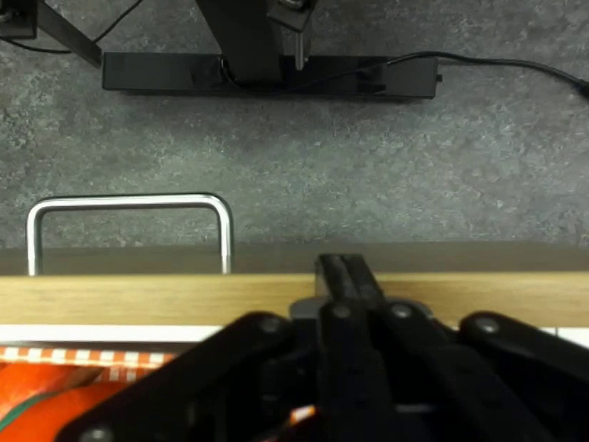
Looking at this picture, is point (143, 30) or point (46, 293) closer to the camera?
point (46, 293)

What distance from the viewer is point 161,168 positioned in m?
1.020

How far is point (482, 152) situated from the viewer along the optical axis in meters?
0.995

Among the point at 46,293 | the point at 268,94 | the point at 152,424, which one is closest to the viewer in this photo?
the point at 152,424

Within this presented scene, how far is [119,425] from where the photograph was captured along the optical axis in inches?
3.42

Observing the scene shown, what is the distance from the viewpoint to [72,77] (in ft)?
3.368

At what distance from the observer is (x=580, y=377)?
0.107m

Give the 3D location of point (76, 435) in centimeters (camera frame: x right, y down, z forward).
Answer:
(-3.7, 3.6, 8.4)

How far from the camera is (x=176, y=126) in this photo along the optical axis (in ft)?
3.324

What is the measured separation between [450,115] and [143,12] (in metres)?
0.626

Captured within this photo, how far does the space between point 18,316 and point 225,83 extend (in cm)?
81.6

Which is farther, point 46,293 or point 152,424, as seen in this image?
point 46,293

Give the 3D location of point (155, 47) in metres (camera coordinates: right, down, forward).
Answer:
(-0.277, -0.346, 1.015)

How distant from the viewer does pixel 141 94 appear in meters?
0.996

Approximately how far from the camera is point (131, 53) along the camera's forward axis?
3.108 feet

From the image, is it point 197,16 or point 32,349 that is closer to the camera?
point 32,349

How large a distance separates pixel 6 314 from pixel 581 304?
0.652 ft

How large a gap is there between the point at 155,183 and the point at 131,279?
87.3 cm

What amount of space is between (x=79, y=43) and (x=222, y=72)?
56.5cm

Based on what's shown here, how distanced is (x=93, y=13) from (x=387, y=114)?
2.023ft

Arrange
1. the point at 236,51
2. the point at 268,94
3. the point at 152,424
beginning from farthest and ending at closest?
the point at 268,94, the point at 236,51, the point at 152,424

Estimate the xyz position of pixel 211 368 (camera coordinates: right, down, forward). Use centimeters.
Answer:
(-1.7, 3.0, 10.3)

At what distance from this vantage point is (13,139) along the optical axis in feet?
3.412
